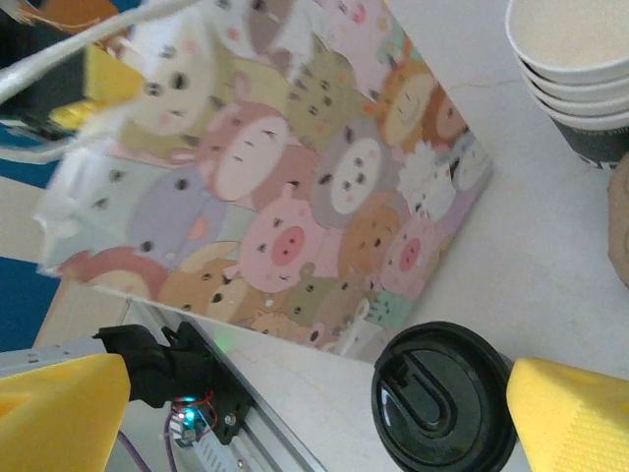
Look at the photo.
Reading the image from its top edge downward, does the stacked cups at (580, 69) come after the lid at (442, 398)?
No
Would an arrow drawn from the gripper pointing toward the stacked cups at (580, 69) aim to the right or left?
Right
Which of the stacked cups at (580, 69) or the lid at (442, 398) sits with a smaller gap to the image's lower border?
The lid
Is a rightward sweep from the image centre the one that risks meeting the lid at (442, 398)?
Yes
